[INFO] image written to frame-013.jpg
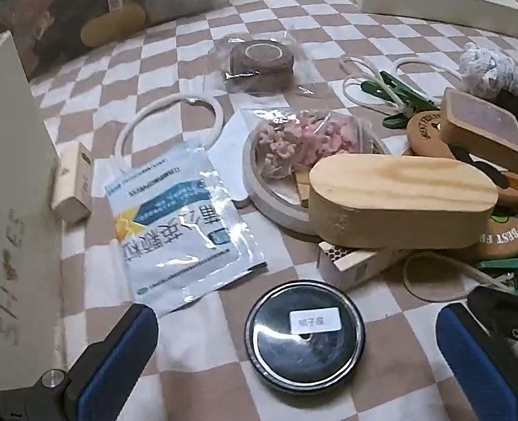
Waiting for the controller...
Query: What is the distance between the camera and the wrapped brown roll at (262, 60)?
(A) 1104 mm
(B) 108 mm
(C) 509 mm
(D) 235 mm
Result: D
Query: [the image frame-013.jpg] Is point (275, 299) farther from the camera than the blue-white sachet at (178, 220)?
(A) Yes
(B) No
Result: B
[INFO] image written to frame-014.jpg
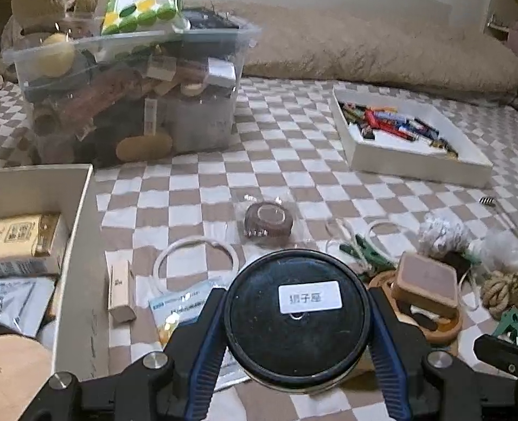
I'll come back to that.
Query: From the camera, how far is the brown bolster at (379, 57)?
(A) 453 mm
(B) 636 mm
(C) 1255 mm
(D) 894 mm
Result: D
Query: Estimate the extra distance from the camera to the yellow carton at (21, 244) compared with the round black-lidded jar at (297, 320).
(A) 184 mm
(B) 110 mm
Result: B
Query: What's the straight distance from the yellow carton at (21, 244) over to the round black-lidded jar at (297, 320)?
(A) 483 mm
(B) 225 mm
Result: B
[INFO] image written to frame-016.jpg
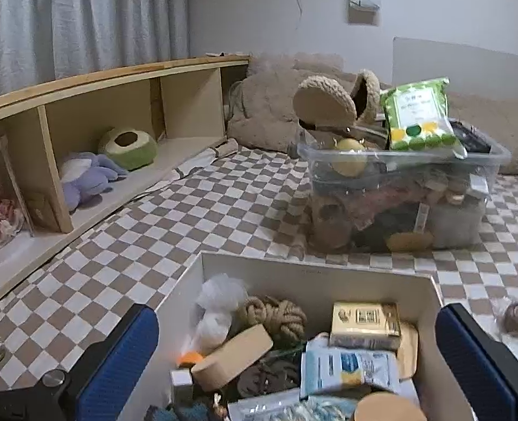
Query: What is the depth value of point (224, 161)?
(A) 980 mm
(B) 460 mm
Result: A
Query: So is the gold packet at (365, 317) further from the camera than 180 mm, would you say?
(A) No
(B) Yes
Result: B
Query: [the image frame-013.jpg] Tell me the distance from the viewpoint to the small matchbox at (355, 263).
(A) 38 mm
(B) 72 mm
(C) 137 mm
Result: C
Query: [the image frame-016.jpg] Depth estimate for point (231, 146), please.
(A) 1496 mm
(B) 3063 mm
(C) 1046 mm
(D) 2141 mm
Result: C
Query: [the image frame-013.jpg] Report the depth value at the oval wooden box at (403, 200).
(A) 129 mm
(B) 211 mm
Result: A
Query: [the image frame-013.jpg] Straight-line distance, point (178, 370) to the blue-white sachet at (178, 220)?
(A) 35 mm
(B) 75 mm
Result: B
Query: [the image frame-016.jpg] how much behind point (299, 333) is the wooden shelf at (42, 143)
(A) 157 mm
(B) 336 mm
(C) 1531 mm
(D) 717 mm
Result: A
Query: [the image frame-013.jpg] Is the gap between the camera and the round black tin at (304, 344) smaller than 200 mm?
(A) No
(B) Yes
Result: B
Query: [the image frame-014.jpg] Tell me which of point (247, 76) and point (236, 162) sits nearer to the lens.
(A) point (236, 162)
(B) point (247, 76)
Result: A
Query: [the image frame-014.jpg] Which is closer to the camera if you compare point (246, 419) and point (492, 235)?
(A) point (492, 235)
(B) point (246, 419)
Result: B
